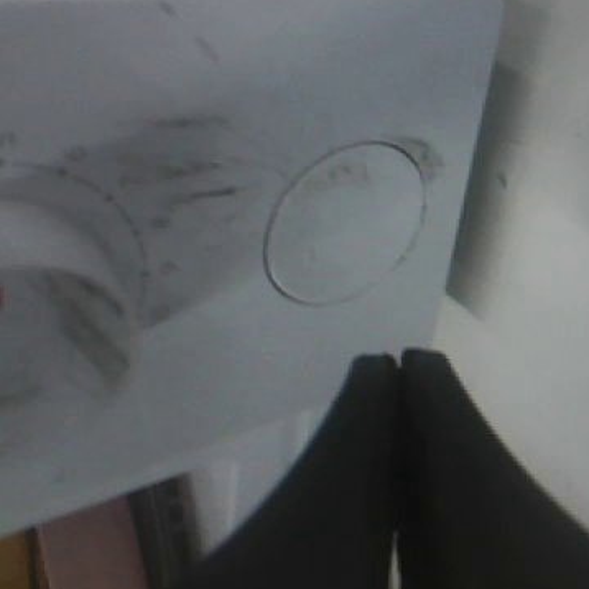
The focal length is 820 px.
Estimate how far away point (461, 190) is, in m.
0.169
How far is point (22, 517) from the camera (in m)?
0.147
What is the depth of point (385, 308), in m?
0.174
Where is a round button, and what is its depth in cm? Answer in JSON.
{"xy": [347, 222], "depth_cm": 15.5}
